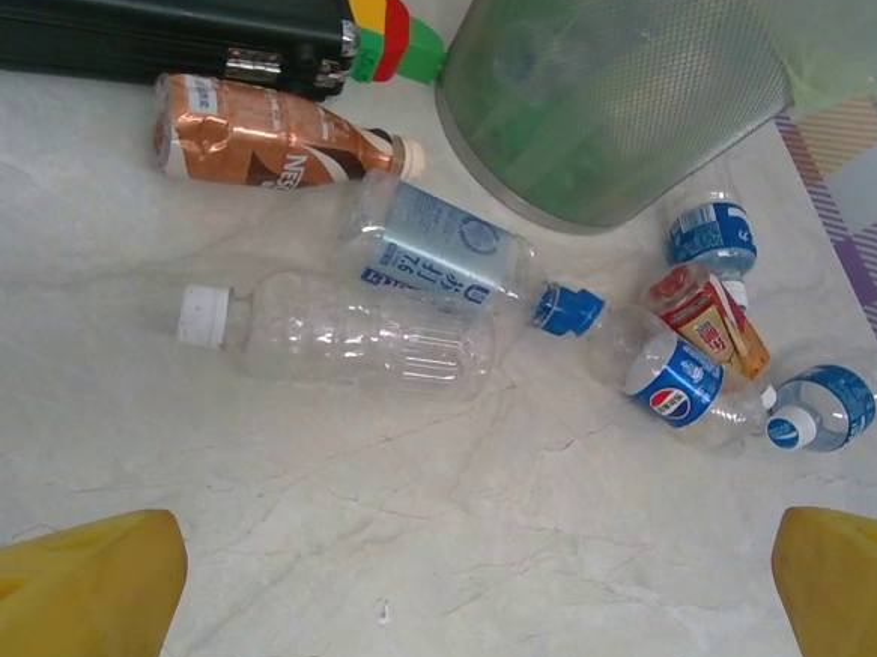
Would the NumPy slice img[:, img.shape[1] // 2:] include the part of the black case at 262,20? No.
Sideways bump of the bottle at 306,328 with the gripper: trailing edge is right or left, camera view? Right.
